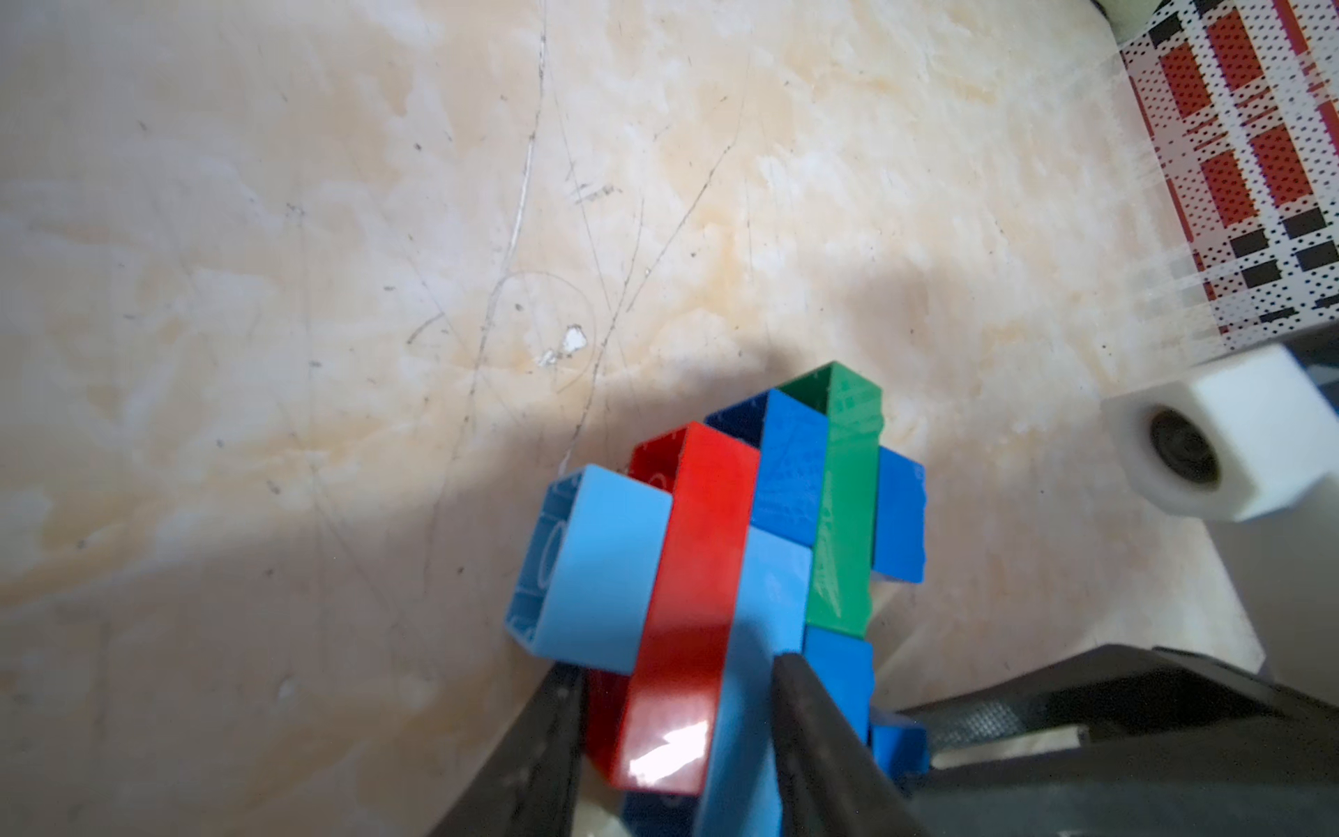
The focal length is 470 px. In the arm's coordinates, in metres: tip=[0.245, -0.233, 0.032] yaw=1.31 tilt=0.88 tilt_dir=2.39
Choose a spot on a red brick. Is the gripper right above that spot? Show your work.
Red brick: pixel (695, 552)
Going straight down, the gripper lands at: (676, 680)
Error right in the image ≈ -0.001 m
Error up in the image ≈ 0.024 m
Image right, in the arm's axes = (cos(yaw), sin(yaw)) = (cos(1.31), sin(1.31)) = (0.258, 0.966)
Image up, in the arm's axes = (-sin(yaw), cos(yaw)) = (-0.966, 0.258)
Move = error right · image right + error up · image up = -0.001 · (0.258, 0.966) + 0.024 · (-0.966, 0.258) = (-0.023, 0.005) m
New position = tip + move = (0.245, -0.233) + (-0.023, 0.005) = (0.222, -0.228) m
Distance to move = √((-0.023)² + 0.005²) = 0.024 m
Lined up (within 0.02 m)? 0.024 ≥ 0.02, so no
